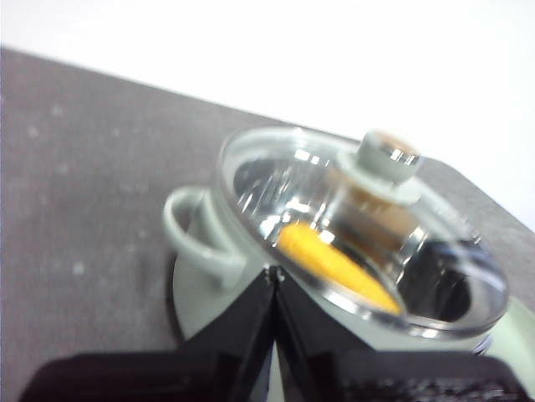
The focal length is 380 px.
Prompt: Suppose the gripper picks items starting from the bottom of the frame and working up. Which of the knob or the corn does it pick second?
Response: the knob

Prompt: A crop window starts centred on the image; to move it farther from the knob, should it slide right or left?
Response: left

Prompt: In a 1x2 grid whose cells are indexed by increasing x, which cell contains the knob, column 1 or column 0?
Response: column 1

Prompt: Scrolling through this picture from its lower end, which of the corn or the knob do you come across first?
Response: the corn

